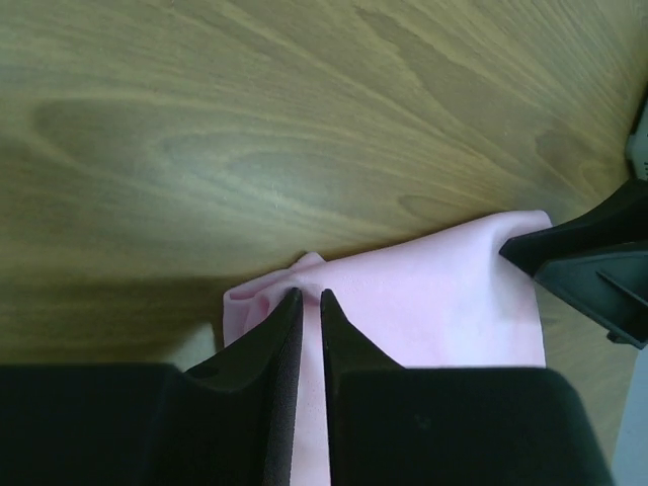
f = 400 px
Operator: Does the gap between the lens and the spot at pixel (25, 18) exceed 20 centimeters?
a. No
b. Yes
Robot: a. No
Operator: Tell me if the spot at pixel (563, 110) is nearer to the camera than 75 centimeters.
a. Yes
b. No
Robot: a. Yes
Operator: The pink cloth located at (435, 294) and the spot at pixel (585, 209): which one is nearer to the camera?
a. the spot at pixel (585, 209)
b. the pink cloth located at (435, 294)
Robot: b. the pink cloth located at (435, 294)
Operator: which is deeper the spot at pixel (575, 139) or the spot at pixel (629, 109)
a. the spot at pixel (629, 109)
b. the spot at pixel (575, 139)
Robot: a. the spot at pixel (629, 109)
